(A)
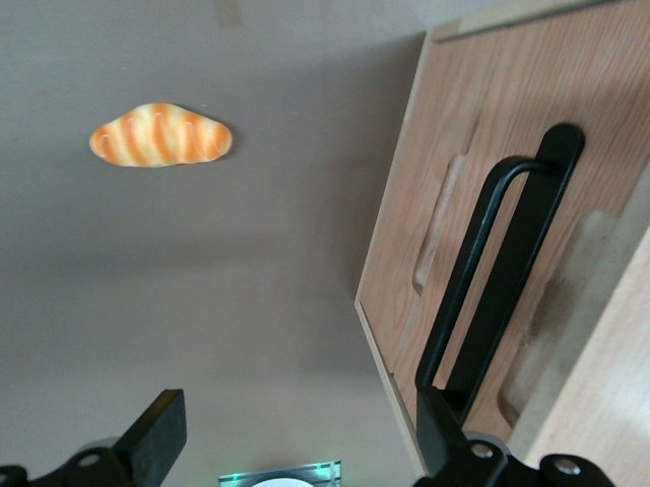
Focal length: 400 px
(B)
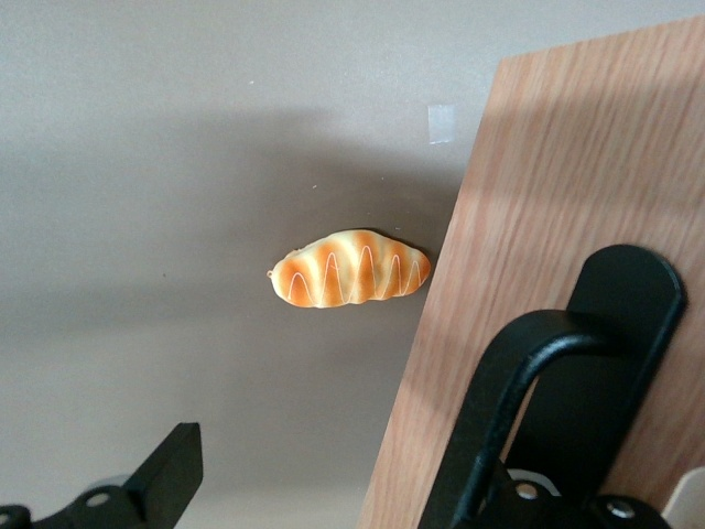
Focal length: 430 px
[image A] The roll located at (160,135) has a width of 2.5 in.
